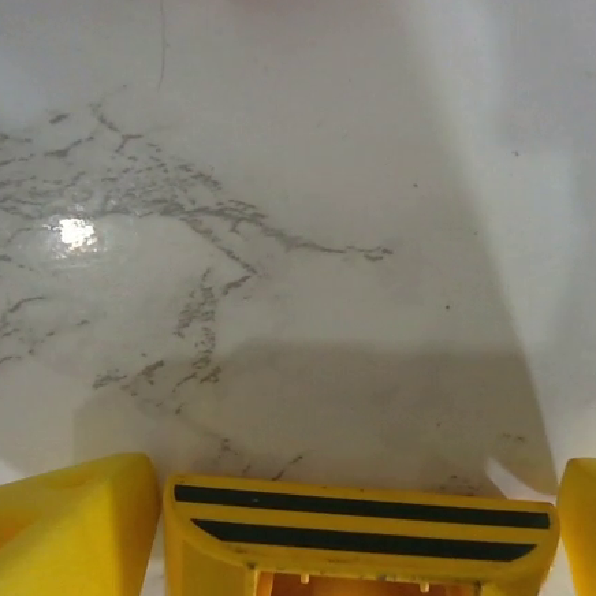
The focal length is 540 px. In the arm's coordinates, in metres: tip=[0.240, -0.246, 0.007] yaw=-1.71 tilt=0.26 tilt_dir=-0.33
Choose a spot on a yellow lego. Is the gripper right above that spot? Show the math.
Yellow lego: at (361, 528)
Where the gripper would land: (357, 484)
Offset right in the picture ≈ 0.000 m
Offset up in the picture ≈ 0.002 m
Picture right, in the arm's axes = (cos(yaw), sin(yaw)) = (cos(-1.71), sin(-1.71)) = (-0.139, -0.990)
Picture up, in the arm's axes = (-sin(yaw), cos(yaw)) = (0.990, -0.139)
Move = offset right * picture right + offset up * picture up = 0.000 * (-0.139, -0.990) + 0.002 * (0.990, -0.139) = (0.002, 0.000) m
Goal = tip + move = (0.240, -0.246) + (0.002, 0.000) = (0.242, -0.246) m
Distance to move = sqrt(0.002^2 + 0.000^2) = 0.002 m
Lined up (within 0.02 m)? 0.002 < 0.02, so yes
